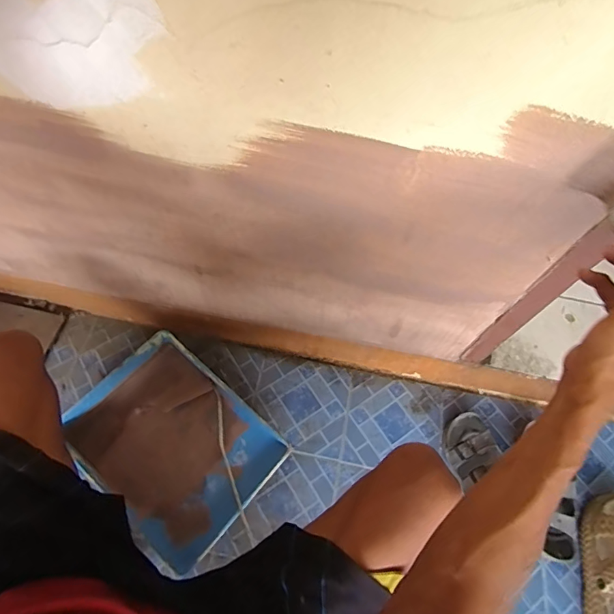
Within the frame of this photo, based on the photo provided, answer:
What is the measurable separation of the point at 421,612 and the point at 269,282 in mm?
486

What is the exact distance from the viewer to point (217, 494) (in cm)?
74.0

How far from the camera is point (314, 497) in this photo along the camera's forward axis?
0.782m

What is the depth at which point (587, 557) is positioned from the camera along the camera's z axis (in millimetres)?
735

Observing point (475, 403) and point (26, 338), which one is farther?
point (475, 403)

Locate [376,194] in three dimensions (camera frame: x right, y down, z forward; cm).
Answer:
(8.1, -13.1, 46.8)

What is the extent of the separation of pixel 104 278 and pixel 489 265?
0.684 metres

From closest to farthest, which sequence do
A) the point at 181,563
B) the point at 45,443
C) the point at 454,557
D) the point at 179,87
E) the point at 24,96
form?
the point at 454,557 < the point at 179,87 < the point at 24,96 < the point at 45,443 < the point at 181,563

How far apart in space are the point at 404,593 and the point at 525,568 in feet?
0.327

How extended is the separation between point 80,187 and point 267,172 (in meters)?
0.283

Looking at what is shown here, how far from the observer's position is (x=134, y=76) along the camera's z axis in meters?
0.397

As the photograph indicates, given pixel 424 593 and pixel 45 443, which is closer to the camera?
pixel 424 593

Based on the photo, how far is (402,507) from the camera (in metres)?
0.470

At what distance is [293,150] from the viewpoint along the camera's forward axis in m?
0.437

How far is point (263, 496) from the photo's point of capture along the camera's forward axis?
30.68 inches

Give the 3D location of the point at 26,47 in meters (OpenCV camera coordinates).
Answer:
(-0.273, -0.253, 0.393)

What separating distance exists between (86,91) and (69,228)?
0.289 m

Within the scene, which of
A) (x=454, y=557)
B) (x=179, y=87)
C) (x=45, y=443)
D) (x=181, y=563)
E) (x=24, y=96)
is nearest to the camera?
(x=454, y=557)

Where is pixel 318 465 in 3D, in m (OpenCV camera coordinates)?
(0.023, 0.318, 0.809)

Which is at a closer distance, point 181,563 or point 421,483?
point 421,483

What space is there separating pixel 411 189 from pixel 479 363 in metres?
0.482

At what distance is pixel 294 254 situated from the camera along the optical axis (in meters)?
0.593

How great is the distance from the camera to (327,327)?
78.2cm
